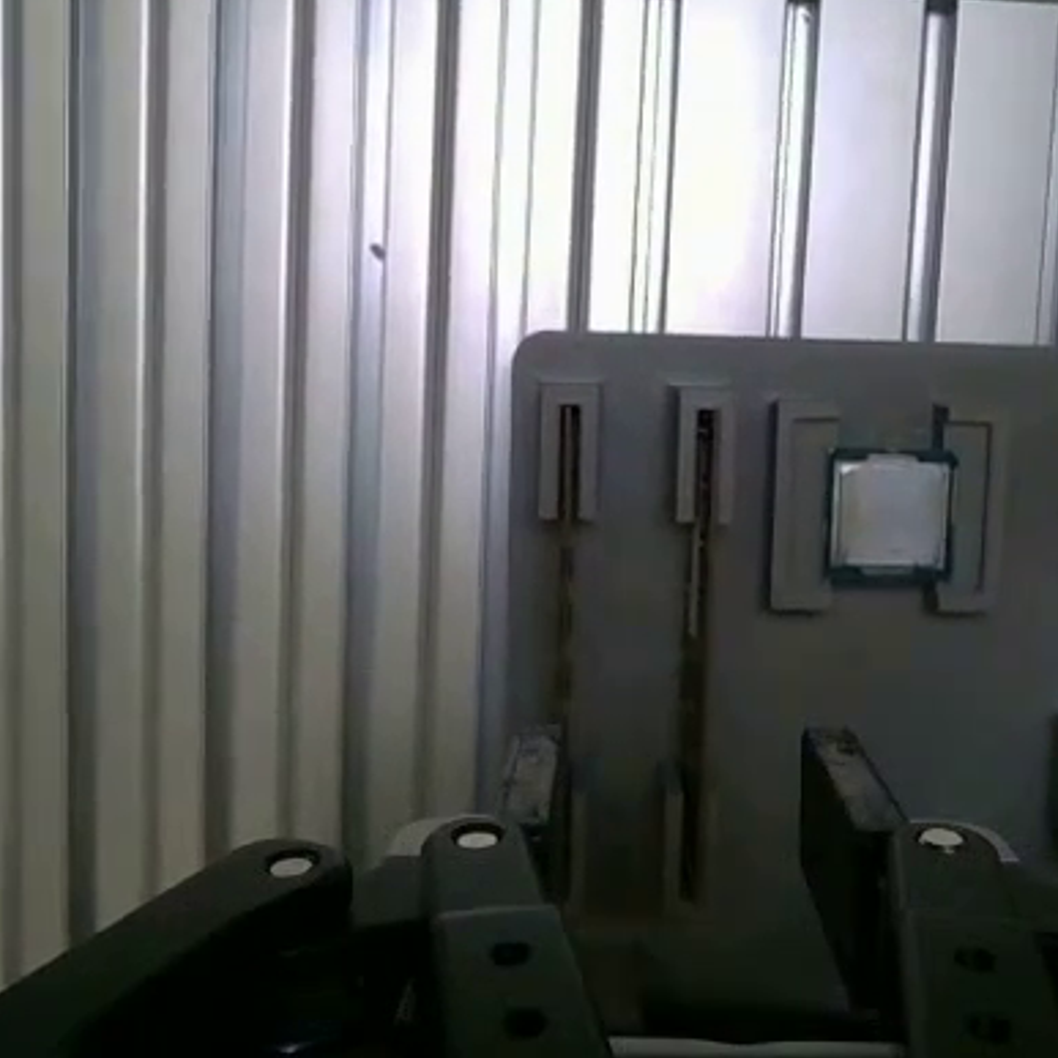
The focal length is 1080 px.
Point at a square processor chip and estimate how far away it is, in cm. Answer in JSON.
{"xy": [892, 512], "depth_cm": 29.6}
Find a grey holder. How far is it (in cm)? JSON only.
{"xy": [988, 728], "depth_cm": 31.4}
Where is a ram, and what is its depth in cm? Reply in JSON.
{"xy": [693, 589], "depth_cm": 30.2}
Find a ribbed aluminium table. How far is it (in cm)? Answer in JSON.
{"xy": [143, 343], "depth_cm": 30.3}
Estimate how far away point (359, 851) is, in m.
0.315
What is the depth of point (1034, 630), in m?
0.311
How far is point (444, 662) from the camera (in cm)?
31.4
